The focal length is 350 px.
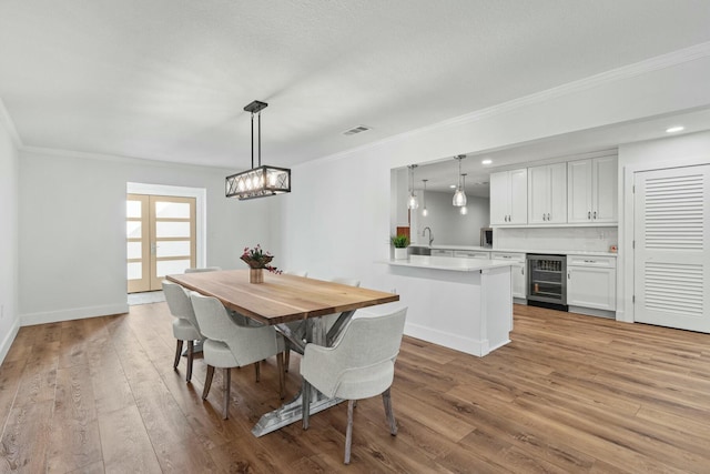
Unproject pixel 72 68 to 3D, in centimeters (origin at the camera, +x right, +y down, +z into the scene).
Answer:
(-202, -121, 251)

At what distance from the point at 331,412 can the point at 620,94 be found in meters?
3.13

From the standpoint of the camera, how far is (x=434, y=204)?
9.88 meters

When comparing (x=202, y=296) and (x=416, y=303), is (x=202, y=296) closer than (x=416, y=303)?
Yes

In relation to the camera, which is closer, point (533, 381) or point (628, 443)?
point (628, 443)

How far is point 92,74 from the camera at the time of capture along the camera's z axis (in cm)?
263

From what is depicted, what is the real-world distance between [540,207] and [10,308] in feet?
24.3

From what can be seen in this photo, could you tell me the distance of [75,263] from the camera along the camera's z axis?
5113 mm

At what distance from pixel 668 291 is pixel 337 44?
4957 millimetres

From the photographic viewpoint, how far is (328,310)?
83.4 inches

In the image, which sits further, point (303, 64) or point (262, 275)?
point (262, 275)

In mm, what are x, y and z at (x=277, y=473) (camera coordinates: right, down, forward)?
(-397, 1215, 1803)

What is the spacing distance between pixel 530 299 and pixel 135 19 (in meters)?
6.04

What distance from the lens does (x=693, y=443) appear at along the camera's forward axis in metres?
2.05

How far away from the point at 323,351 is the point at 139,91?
2.67 m

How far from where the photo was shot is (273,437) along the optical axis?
83.3 inches

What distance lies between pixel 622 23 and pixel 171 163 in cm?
606

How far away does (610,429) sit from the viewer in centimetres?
220

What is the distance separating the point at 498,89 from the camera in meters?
2.93

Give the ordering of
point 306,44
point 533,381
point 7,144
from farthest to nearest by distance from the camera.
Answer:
point 7,144 > point 533,381 > point 306,44

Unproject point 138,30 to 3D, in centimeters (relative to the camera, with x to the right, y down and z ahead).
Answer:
(-128, -122, 207)

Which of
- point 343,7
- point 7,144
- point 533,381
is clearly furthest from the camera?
point 7,144

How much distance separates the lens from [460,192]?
472cm
